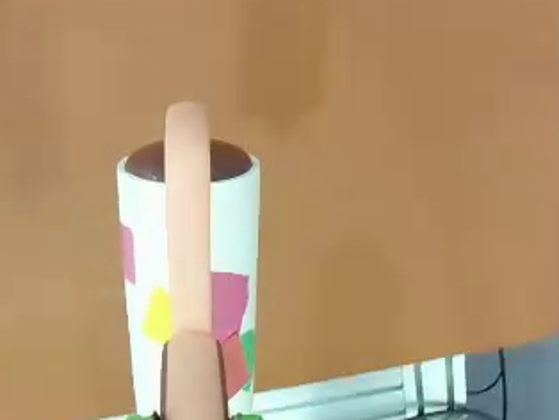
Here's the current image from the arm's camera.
**Question:** In terms of depth, which comes first from the camera: the spot at pixel (511, 323) or the spot at pixel (385, 68)?
**Answer:** the spot at pixel (385, 68)

**Question:** What's the distance from my viewpoint to the spot at pixel (314, 31)? A rough figure will do.
**Answer:** 374 millimetres

**Question:** What's the 3D distance the spot at pixel (314, 31) to the spot at pixel (369, 4)? A rough figure will do.
**Answer:** 37 millimetres

**Question:** How far from the spot at pixel (515, 4) is the spot at pixel (81, 61)? A rough figure will do.
**Answer:** 268 millimetres

